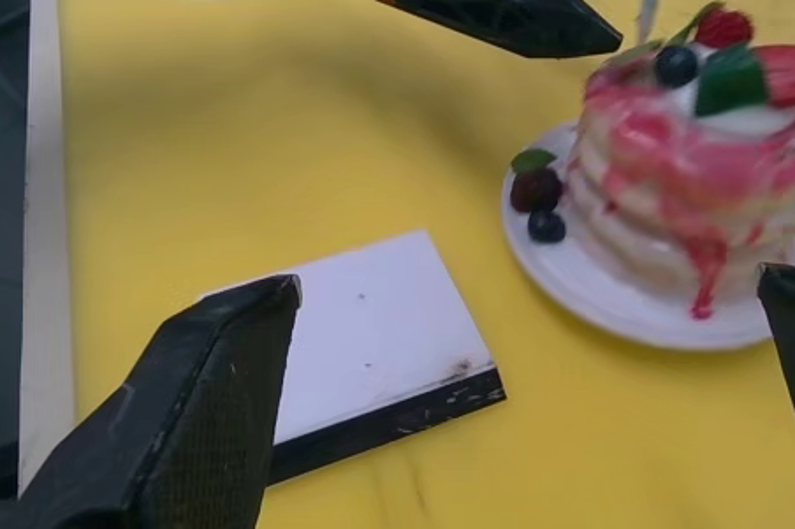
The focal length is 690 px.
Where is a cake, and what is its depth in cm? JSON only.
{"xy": [706, 152], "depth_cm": 20.5}
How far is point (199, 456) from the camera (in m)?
0.067
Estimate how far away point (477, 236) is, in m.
0.271
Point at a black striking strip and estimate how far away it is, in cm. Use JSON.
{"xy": [350, 438], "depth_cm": 20.7}
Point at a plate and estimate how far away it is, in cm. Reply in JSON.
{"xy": [600, 297], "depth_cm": 23.6}
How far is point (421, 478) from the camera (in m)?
0.203
